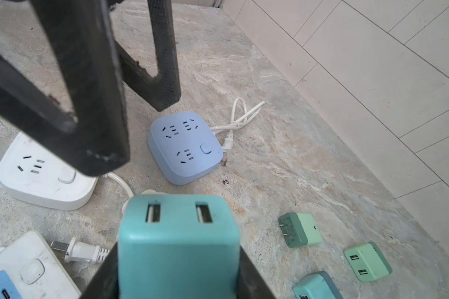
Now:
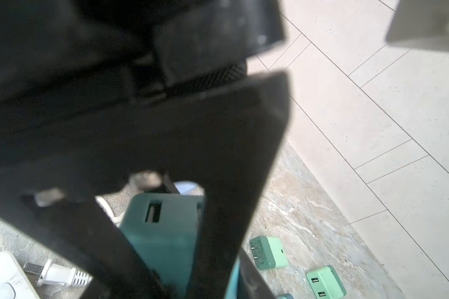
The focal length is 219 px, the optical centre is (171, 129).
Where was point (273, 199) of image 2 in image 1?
[303, 175]
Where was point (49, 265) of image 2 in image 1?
[74, 243]
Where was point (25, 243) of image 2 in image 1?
[52, 224]
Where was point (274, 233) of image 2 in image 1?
[305, 210]
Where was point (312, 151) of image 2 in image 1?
[347, 122]
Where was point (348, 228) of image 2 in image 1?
[393, 203]
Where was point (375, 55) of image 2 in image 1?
[423, 3]
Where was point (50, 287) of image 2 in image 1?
[77, 263]
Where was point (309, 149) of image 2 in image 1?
[344, 121]
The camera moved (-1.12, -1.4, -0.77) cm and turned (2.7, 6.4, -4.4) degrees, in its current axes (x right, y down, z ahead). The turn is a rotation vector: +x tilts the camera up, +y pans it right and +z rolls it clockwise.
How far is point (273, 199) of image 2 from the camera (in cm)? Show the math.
In image 1: (303, 175)
Lens distortion: small, but non-square pixels can throw off triangulation
Depth ≈ 44.1 cm
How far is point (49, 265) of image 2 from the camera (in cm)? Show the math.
In image 1: (74, 243)
Lens distortion: small, but non-square pixels can throw off triangulation
Depth ≈ 19.9 cm
